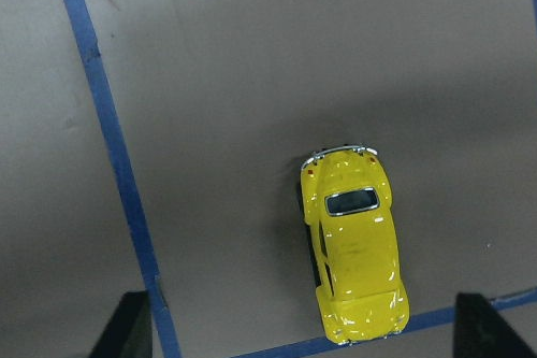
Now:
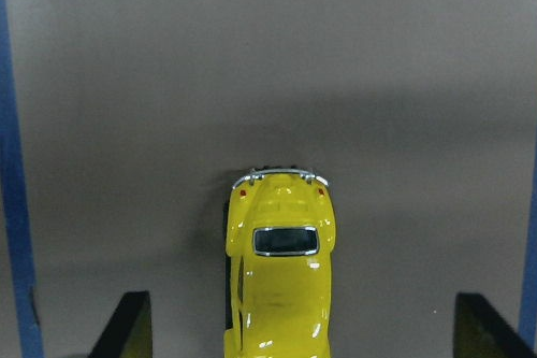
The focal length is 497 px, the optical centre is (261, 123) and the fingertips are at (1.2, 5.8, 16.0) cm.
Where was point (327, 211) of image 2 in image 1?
[380, 174]
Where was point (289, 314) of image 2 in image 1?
[366, 259]
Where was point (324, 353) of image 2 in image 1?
[401, 293]
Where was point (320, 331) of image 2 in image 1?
[394, 275]
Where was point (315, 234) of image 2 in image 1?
[374, 193]
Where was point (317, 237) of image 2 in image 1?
[376, 195]
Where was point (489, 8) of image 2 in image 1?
[482, 9]
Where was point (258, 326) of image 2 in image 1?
[342, 272]
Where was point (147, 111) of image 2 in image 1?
[223, 125]
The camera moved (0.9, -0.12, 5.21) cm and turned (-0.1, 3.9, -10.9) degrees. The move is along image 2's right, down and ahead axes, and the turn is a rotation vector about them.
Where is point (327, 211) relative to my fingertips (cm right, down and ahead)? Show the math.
In image 1: (380, 174)
Lens distortion: small
Without the rotation = (380, 174) rotated by (0.1, -3.9, 10.9) degrees = (333, 191)
Parallax in y = 191 - 211 = -20 px
Pixels from centre = 191 - 123 = 68 px
Depth = (focal length · move down - pixels from centre · move ahead) / parallax = (497 · (-0.12) - 68 · 5.21) / (-20) = (-59.64 - 354.28) / (-20) = -413.92 / (-20) = 20.7 cm
Right of the camera = (x - centre x) · depth / focal length = (327 - 261) · 20.7 / 497 = 2.7 cm
Down from the camera = (y - centre y) · depth / focal length = (211 - 123) · 20.7 / 497 = 3.7 cm
Offset = (right, down, depth) - fingertips = (2.7, 3.7, 20.7) - (1.2, 5.8, 16.0) = (1.5, -2.1, 4.7) cm
Between the fingers? no
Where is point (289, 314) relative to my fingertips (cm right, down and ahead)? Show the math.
In image 1: (366, 259)
Lens distortion: small
Without the rotation = (366, 259) rotated by (0.1, -3.9, 10.9) degrees = (304, 271)
Parallax in y = 271 - 314 = -43 px
Pixels from centre = 271 - 123 = 148 px
Depth = (focal length · move down - pixels from centre · move ahead) / parallax = (497 · (-0.12) - 148 · 5.21) / (-43) = (-59.64 - 771.08) / (-43) = -830.72 / (-43) = 19.3 cm
Right of the camera = (x - centre x) · depth / focal length = (289 - 261) · 19.3 / 497 = 1.1 cm
Down from the camera = (y - centre y) · depth / focal length = (314 - 123) · 19.3 / 497 = 7.4 cm
Offset = (right, down, depth) - fingertips = (1.1, 7.4, 19.3) - (1.2, 5.8, 16.0) = (-0.1, 1.6, 3.3) cm
Between the fingers? no
